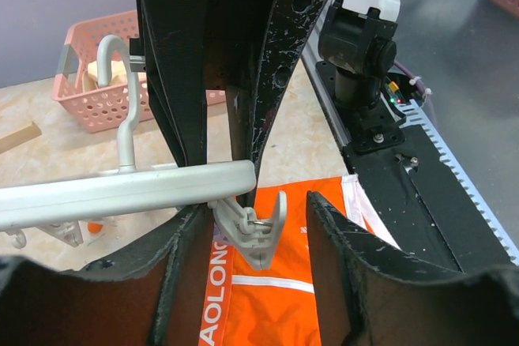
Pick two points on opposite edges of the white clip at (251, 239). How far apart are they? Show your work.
Physical span ≈ 3.0 cm
Endpoints: (248, 207), (255, 269)
Apparent span = √((255 - 248)² + (269 - 207)²) = 62 px
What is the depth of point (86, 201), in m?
0.104
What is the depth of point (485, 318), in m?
0.037
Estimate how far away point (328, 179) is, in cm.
43.3
